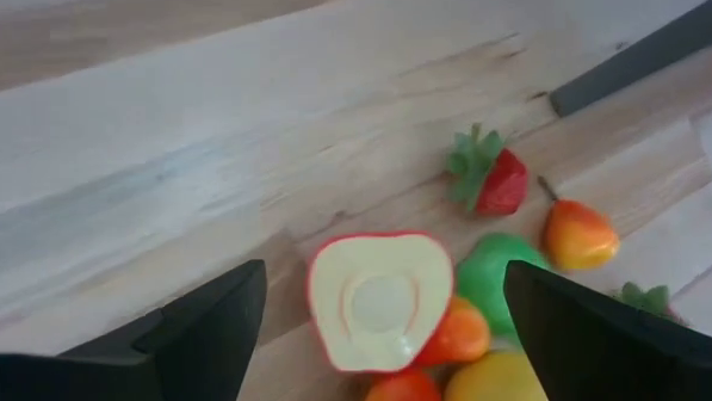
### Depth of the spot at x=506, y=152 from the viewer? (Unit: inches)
The spot at x=506, y=152 sits about 6.8in away.

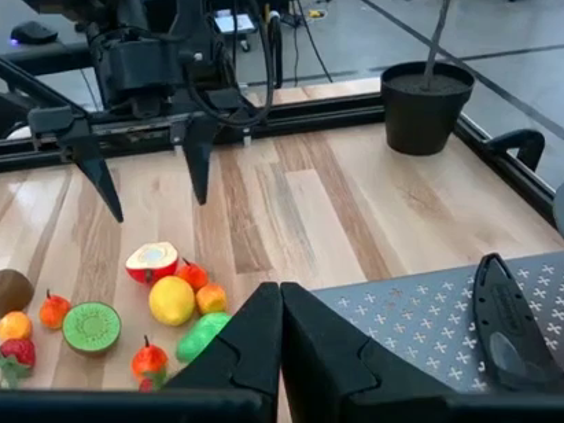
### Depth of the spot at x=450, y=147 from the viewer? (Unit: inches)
The spot at x=450, y=147 sits about 26.6in away.

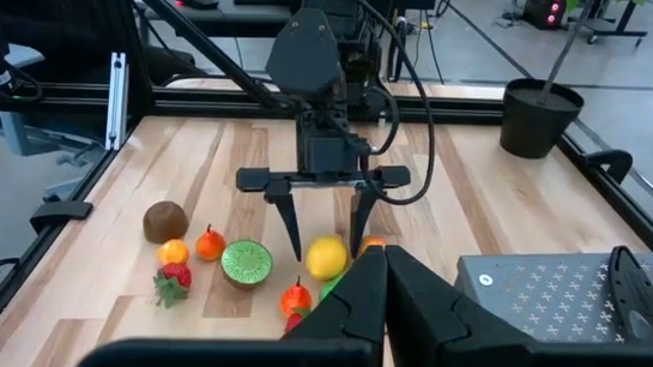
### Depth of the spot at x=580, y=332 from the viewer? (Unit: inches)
The spot at x=580, y=332 sits about 8.8in away.

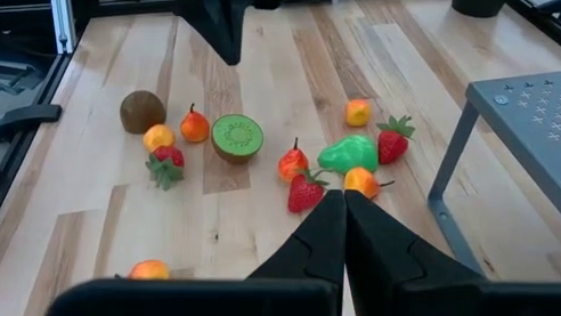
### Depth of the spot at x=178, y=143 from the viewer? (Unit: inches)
The spot at x=178, y=143 sits about 16.4in away.

